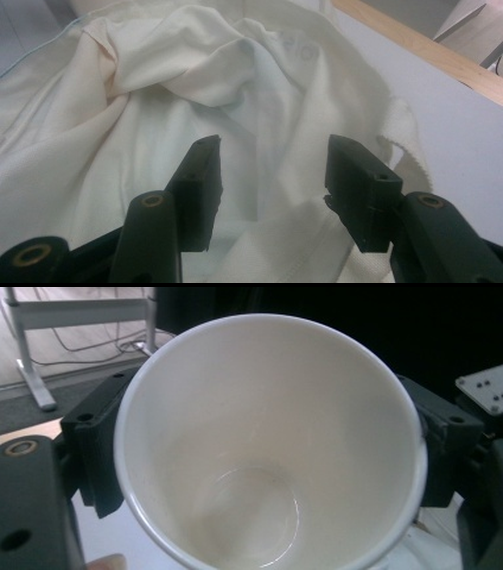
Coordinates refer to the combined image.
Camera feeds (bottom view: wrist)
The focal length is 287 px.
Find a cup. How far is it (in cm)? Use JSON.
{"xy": [266, 445], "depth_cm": 13.2}
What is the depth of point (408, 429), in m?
0.078
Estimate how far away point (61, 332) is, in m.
2.065
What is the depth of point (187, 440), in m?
0.111
